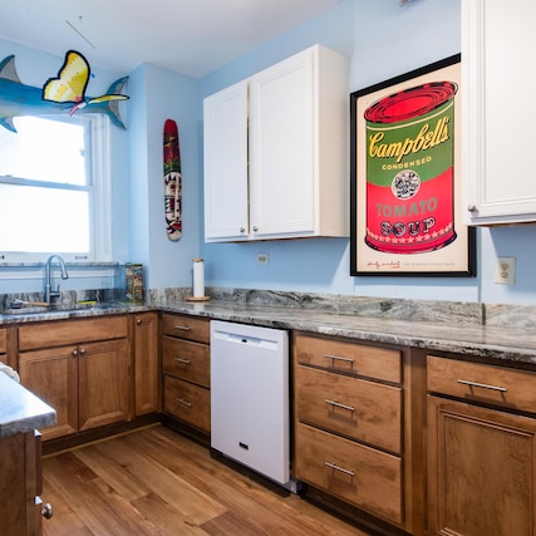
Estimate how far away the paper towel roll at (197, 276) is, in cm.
332.4
